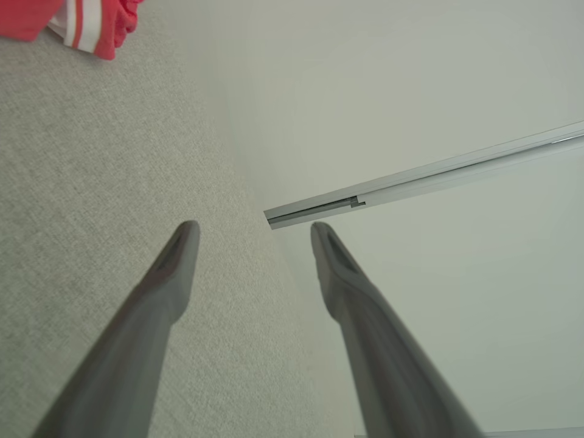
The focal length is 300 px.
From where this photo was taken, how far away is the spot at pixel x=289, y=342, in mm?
387 millimetres.

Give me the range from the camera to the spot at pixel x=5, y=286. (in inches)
About 4.4 inches.

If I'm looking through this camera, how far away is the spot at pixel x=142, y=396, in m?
Around 0.060 metres.

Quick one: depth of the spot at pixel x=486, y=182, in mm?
About 719 millimetres from the camera.

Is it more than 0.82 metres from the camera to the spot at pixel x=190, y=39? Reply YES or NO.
NO.

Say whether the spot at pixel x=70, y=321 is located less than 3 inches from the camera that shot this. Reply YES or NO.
NO.

